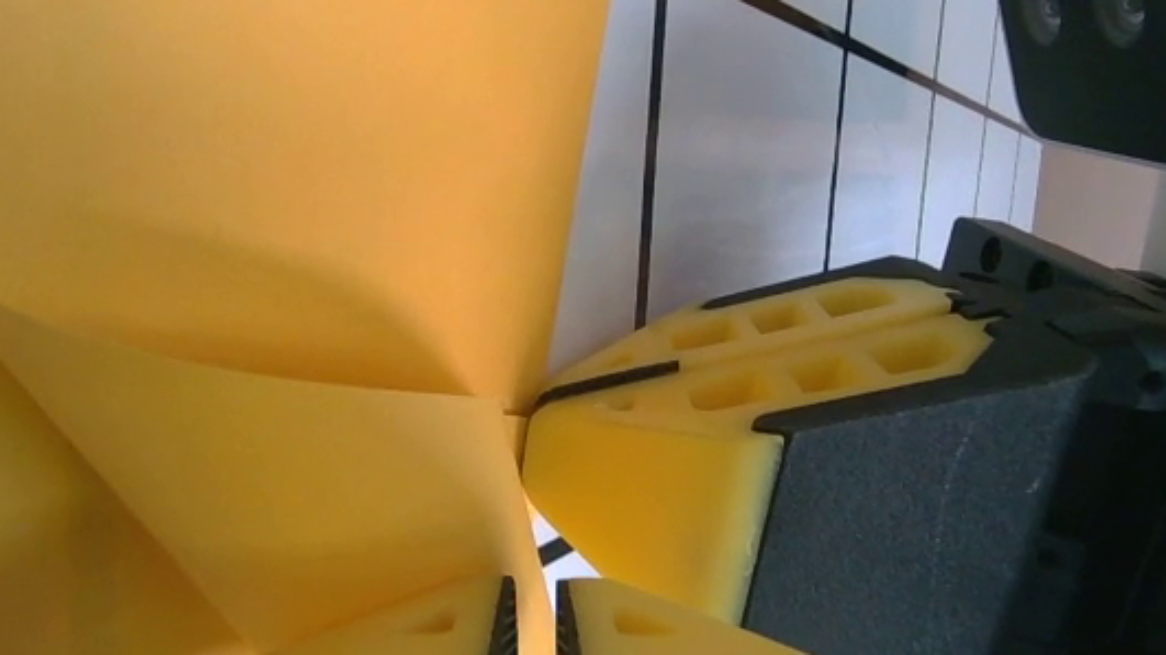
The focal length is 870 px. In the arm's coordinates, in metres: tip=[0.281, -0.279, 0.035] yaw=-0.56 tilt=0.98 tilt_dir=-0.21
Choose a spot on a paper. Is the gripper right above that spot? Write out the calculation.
Paper: at (247, 97)
Going straight down, the gripper lands at: (363, 550)
Error right in the picture: about -0.014 m
Error up in the picture: about 0.055 m
Picture right, in the arm's axes = (cos(yaw), sin(yaw)) = (cos(-0.56), sin(-0.56)) = (0.847, -0.531)
Picture up, in the arm's axes = (-sin(yaw), cos(yaw)) = (0.531, 0.847)
Move = error right * picture right + error up * picture up = -0.014 * (0.847, -0.531) + 0.055 * (0.531, 0.847) = (0.017, 0.054) m
Goal = tip + move = (0.281, -0.279) + (0.017, 0.054) = (0.298, -0.225) m
Distance to move = sqrt(0.017^2 + 0.054^2) = 0.057 m
Lined up (within 0.02 m)? 0.057 >= 0.02, so no
